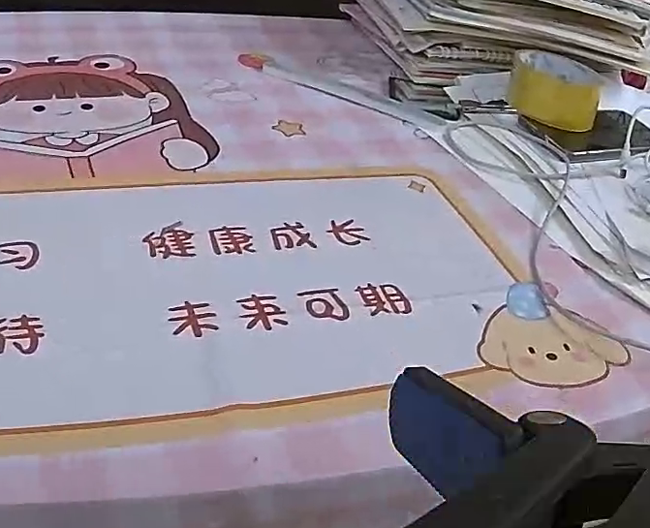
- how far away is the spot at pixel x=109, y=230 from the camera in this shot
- 41.9 centimeters
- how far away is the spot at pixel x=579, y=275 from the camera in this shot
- 48.0 centimeters
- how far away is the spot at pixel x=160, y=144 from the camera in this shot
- 51.5 centimeters
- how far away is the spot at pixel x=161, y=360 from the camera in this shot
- 34.5 centimeters
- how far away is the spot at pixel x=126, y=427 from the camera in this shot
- 30.7 centimeters
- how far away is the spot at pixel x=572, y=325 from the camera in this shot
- 43.4 centimeters
